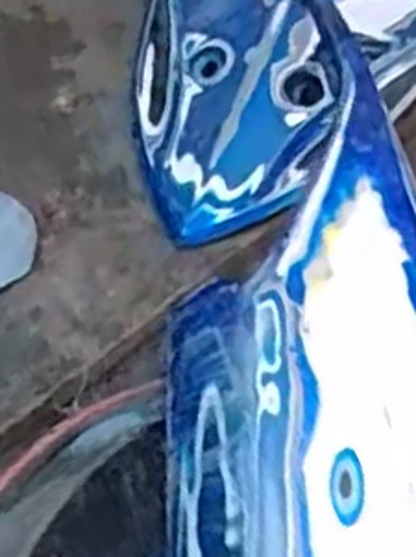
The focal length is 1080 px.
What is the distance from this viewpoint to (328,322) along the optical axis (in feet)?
1.303

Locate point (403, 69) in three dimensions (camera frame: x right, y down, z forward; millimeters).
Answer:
(143, -150, 818)

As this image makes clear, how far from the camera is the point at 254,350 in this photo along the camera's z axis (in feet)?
1.268

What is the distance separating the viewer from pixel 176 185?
0.773 meters

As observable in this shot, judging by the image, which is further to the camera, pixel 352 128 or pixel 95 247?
pixel 95 247

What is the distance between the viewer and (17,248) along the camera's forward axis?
75.8cm

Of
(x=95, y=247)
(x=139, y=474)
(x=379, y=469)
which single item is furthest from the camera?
(x=95, y=247)

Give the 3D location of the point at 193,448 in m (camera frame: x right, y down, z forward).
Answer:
(-0.005, 0.061, 0.386)

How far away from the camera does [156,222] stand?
762mm

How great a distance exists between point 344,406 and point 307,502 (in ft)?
0.133

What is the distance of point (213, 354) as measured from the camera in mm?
402

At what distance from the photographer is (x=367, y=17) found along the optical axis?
0.813m

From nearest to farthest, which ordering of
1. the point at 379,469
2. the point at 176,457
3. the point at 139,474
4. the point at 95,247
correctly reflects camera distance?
the point at 379,469
the point at 176,457
the point at 139,474
the point at 95,247

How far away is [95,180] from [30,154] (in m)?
0.054

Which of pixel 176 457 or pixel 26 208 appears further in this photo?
pixel 26 208

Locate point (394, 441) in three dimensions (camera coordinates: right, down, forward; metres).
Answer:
(0.064, 0.055, 0.364)

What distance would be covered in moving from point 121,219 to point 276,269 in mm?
370

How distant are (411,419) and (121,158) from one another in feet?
1.538

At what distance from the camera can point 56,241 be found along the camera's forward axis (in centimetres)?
76.0

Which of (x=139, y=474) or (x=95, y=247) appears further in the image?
(x=95, y=247)

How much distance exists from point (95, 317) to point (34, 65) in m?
0.233

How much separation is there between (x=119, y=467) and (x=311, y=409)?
0.125m

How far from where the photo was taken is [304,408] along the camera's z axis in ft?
1.216
